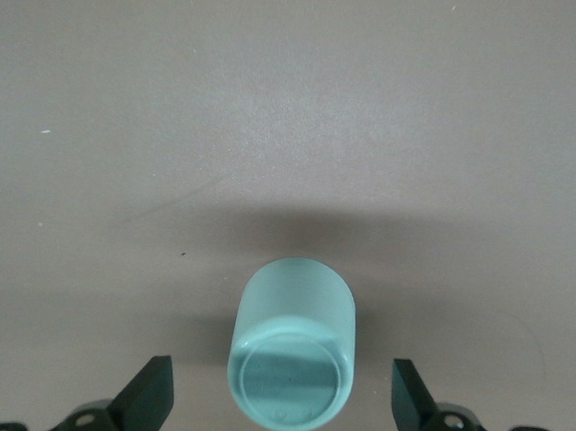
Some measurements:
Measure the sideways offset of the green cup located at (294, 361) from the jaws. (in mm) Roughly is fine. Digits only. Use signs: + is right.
+4
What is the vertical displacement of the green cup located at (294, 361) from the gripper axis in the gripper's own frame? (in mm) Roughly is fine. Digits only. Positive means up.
+4
